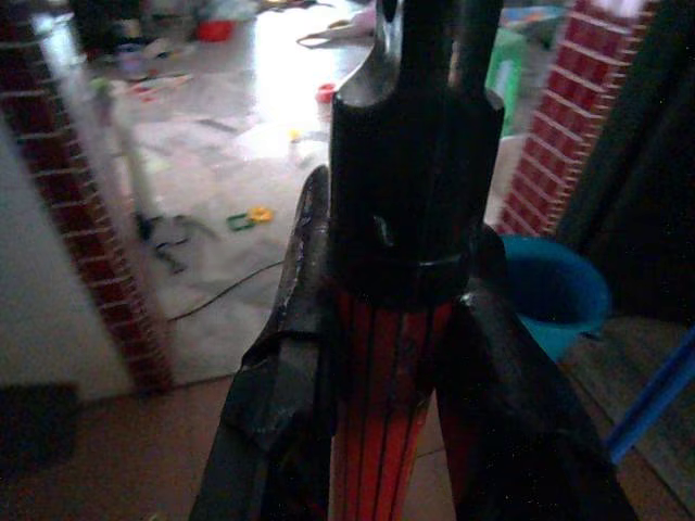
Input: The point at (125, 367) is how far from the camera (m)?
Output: 0.860
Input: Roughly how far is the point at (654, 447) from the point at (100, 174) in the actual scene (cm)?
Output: 112.0
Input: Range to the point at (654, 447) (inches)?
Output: 35.4
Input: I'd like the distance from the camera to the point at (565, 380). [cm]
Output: 6.5
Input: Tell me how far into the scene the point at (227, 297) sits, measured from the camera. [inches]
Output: 44.7
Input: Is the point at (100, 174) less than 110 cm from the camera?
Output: yes
